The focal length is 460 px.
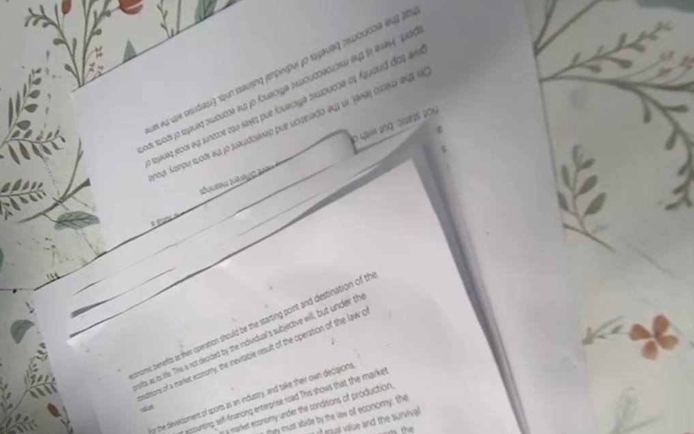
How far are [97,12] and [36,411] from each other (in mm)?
209

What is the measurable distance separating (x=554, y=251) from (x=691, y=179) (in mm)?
42

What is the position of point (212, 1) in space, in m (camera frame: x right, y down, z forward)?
(-0.054, -0.081, 0.206)

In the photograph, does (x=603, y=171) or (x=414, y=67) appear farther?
(x=414, y=67)

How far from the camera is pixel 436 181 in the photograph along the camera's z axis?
0.163m

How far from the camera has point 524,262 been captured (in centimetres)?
14.9

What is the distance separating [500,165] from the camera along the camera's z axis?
15.3cm

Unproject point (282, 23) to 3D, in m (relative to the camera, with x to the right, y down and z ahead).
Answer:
(-0.024, -0.068, 0.191)

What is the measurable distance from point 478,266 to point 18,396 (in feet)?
0.935

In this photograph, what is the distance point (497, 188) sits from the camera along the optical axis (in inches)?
6.03

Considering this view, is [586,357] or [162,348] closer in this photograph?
[586,357]

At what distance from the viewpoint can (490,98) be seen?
155mm

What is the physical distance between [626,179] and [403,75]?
81 millimetres

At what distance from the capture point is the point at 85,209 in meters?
0.245

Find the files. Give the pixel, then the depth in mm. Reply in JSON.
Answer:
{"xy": [316, 380], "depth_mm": 184}

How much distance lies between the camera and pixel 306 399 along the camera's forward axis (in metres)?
0.188

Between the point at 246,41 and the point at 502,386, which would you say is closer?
the point at 502,386

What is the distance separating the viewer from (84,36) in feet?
0.791
